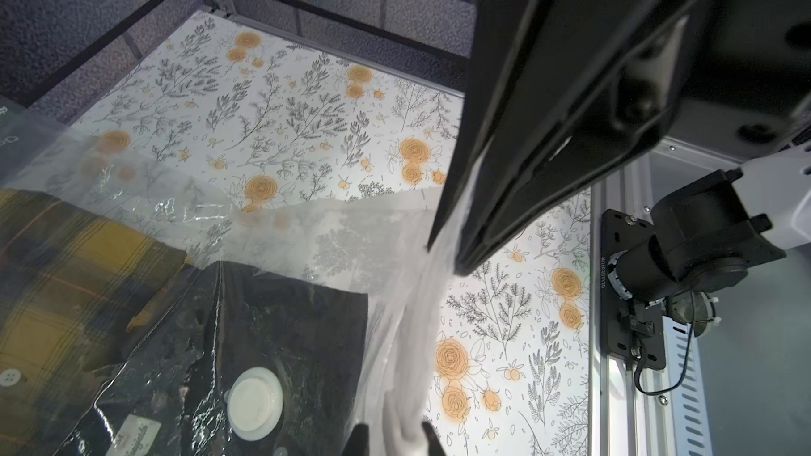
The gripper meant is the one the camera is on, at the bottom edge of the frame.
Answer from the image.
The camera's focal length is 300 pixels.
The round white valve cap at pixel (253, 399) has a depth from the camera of 25.3 cm.
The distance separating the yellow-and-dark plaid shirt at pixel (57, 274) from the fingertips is 33.0 cm.
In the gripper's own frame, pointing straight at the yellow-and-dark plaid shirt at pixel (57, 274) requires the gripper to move down.
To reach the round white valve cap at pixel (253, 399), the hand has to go left.
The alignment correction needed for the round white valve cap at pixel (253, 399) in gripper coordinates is 11.2 cm to the left and 12.0 cm down.
